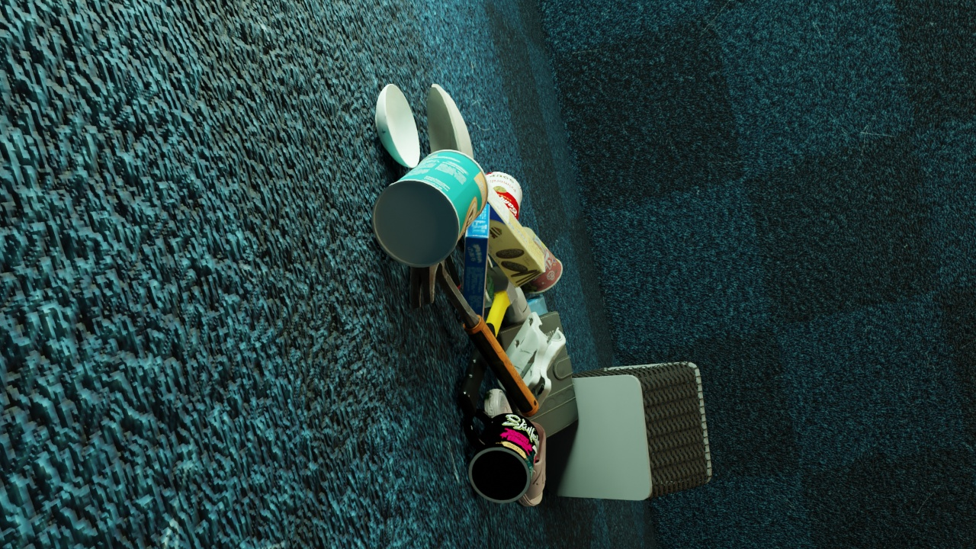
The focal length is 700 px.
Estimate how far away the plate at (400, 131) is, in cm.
86.6
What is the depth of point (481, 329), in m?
0.92
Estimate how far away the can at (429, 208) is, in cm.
81.9
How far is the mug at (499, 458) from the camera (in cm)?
94.7
